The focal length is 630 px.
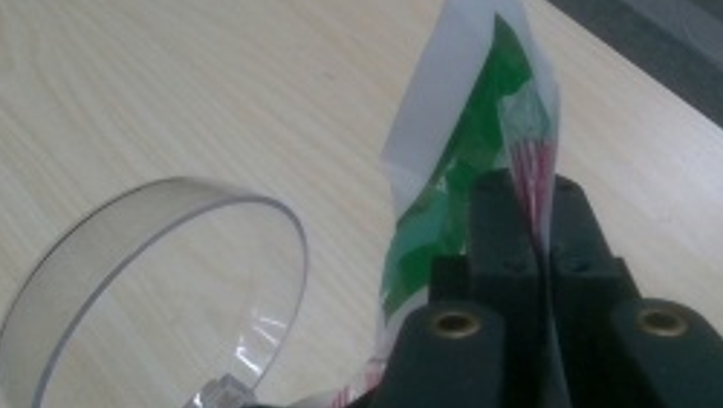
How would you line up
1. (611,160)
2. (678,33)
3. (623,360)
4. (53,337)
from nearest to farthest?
(623,360) < (53,337) < (611,160) < (678,33)

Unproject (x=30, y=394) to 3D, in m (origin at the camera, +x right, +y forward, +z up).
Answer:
(-0.060, 0.127, -0.035)

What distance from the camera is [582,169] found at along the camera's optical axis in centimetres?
39.4

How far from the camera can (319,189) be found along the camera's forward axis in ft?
1.203

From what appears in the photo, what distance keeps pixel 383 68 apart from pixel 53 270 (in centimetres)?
32.1

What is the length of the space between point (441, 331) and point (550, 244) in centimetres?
2.5

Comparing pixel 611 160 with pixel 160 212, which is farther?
pixel 611 160

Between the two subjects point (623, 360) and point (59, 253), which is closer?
point (623, 360)

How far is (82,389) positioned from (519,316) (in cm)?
26.6

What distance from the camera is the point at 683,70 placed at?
4.752ft

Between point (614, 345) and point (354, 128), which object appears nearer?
point (614, 345)

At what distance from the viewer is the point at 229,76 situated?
41.0 centimetres

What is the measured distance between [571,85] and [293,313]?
323 mm

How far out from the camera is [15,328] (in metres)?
0.133

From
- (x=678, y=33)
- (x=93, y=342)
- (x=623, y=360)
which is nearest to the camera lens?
(x=623, y=360)

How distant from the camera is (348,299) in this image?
329 mm

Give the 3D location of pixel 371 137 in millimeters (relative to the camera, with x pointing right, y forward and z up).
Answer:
(8, 392, 41)

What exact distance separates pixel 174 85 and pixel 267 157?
0.078 m

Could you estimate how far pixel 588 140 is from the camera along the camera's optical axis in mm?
408

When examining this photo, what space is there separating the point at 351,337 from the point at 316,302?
25 millimetres

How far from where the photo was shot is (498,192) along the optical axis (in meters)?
0.103

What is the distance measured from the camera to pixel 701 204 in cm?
38.6

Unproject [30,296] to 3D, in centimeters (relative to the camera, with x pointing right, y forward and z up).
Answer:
(-6.3, 13.3, -1.8)
